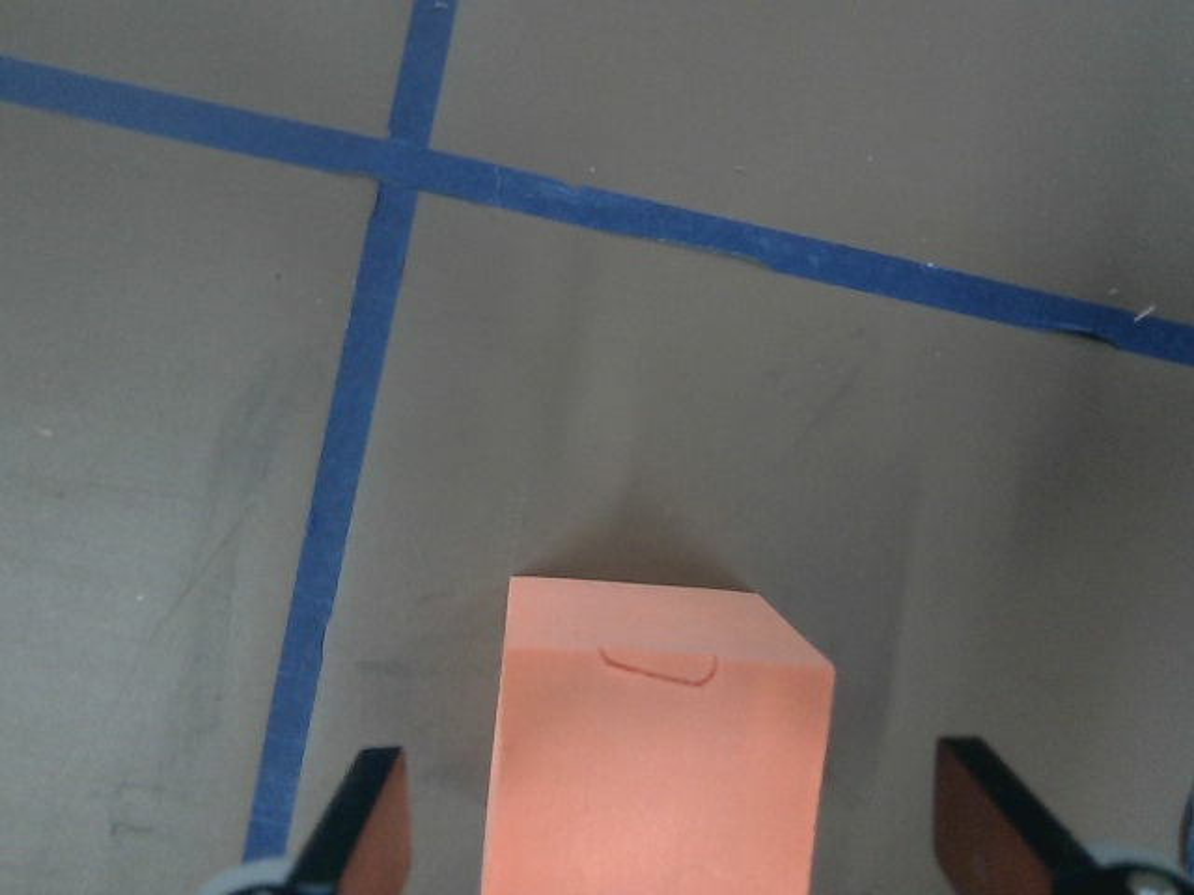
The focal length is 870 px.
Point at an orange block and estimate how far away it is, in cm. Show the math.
Pixel: (661, 737)
Opposite edges: (497, 734), (824, 758)
Span in pixels = √((824 − 497)² + (758 − 734)²) = 328 px
Real span ≈ 5.9 cm
Distance = focal length × real span ÷ span in pixels = 870 × 5.9 ÷ 328 = 15.6 cm
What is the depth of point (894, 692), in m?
0.22
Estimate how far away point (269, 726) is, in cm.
21.0
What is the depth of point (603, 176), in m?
0.20
